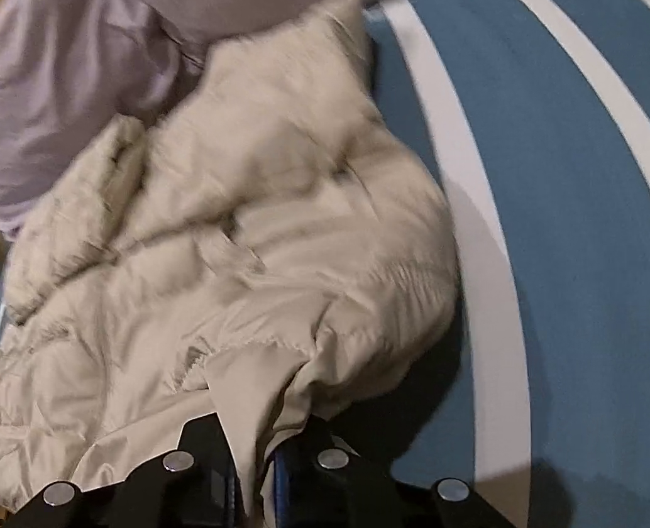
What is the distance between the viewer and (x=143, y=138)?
34.6 centimetres

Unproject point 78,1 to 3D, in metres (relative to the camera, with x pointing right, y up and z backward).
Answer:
(-0.304, 0.367, -0.353)

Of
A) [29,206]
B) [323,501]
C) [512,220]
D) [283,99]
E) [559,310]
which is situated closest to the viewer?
[323,501]

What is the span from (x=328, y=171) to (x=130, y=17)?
0.385 metres

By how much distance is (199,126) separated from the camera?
285 millimetres

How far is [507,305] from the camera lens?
0.196 meters

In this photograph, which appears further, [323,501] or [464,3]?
[464,3]

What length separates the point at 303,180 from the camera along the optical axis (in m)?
0.236

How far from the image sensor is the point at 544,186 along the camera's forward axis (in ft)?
0.685

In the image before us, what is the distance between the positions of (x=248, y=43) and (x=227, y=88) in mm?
140

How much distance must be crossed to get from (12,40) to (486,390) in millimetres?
660

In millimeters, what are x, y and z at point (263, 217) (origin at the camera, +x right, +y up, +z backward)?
(-39, 29, -242)

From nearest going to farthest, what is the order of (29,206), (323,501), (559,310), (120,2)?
(323,501) < (559,310) < (120,2) < (29,206)

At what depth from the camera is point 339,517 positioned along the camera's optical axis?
65 millimetres

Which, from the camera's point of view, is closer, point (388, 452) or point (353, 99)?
point (388, 452)

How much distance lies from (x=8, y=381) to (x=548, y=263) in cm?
49.5

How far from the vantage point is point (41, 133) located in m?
0.450

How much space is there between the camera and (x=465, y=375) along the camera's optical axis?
0.634 feet

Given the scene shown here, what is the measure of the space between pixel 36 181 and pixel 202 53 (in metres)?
0.378

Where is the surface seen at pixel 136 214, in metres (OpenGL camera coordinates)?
(-0.162, 0.045, -0.306)

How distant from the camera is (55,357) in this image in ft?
0.931

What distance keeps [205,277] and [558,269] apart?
225 millimetres

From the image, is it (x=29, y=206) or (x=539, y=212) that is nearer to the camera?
(x=539, y=212)
